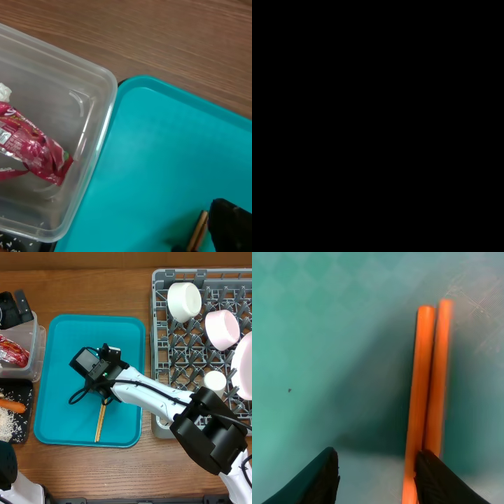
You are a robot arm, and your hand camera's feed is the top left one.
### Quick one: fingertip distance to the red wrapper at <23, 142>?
7.3 in

